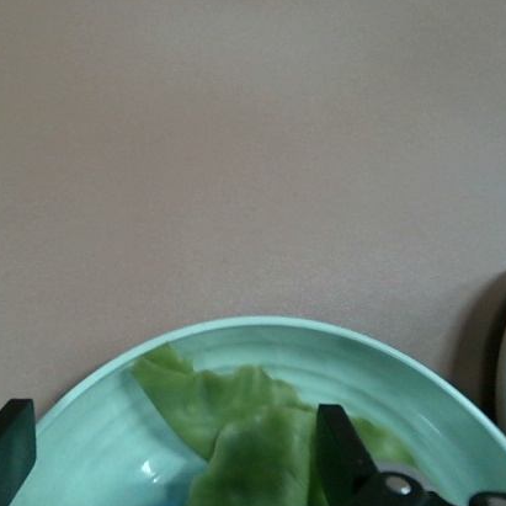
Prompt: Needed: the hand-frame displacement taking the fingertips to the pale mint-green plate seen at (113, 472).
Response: Left 0.8 in; down 0.5 in; back 0.2 in

